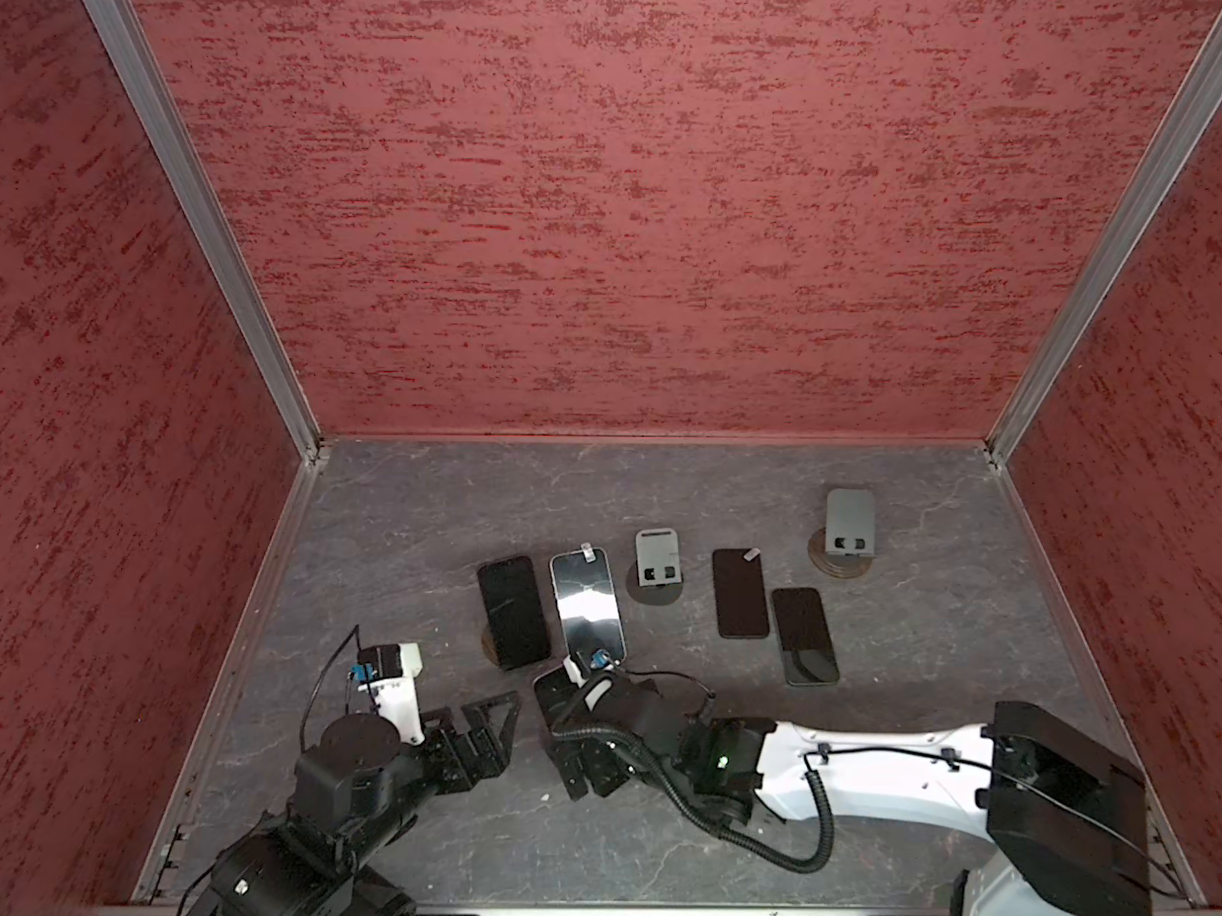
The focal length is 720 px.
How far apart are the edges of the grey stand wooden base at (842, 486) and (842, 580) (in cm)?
13.9
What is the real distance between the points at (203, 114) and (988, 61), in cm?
90.9
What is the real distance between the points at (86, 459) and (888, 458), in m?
1.103
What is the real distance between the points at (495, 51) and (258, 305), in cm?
51.1
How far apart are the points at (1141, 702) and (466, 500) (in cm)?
98.4
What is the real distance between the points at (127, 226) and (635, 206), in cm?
59.1
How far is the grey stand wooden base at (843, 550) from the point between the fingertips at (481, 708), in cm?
55.9
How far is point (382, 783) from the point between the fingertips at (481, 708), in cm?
19.9
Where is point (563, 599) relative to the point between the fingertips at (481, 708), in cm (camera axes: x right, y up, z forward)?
6.9, 9.0, 16.9
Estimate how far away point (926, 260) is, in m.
1.000
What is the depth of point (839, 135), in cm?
86.4
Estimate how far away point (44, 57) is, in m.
0.701
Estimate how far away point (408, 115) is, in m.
0.851
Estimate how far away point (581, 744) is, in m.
0.717
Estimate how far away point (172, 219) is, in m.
0.902
